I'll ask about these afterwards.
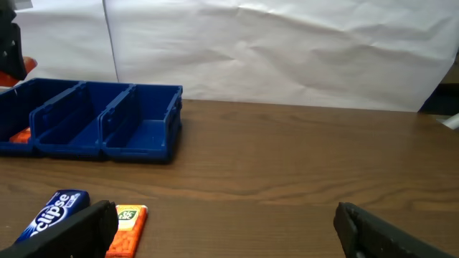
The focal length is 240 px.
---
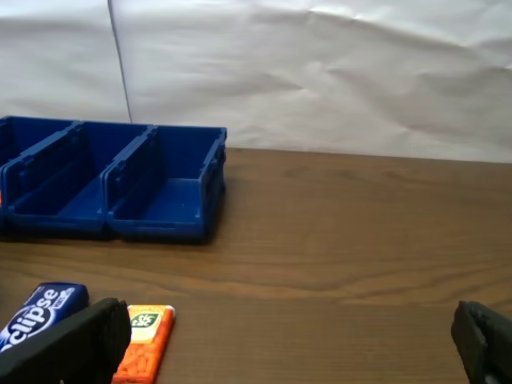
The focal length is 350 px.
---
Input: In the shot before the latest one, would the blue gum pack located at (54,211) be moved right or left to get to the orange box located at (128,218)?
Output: right
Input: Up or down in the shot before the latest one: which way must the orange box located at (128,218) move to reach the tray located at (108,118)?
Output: up
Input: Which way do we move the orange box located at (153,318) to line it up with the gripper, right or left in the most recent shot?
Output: right
